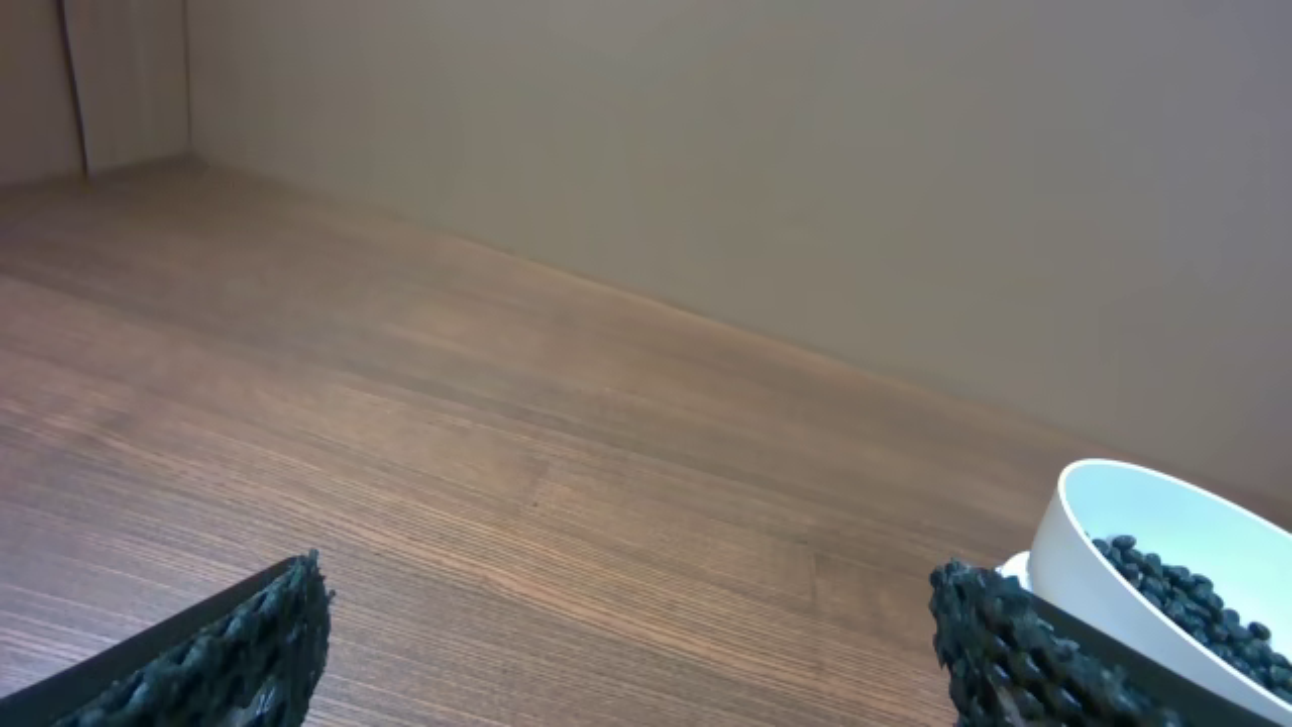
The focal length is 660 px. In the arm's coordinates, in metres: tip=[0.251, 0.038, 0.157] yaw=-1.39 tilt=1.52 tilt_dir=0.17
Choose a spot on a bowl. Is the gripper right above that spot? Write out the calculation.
Bowl: at (1119, 497)
Where the gripper would land: below the image
Gap right in the image ≈ 0.286 m
Gap up in the image ≈ 0.204 m
Image right, in the arm's axes = (cos(yaw), sin(yaw)) = (cos(-1.39), sin(-1.39)) = (0.180, -0.984)
Image up, in the arm's axes = (-sin(yaw), cos(yaw)) = (0.984, 0.180)
Move = gap right × image right + gap up × image up = 0.286 × (0.180, -0.984) + 0.204 × (0.984, 0.180) = (0.252, -0.245) m
New position = tip + move = (0.251, 0.038) + (0.252, -0.245) = (0.503, -0.207) m
Distance to move = √(0.252² + (-0.245)²) = 0.351 m
Lined up (within 0.02 m)? 0.351 ≥ 0.02, so no
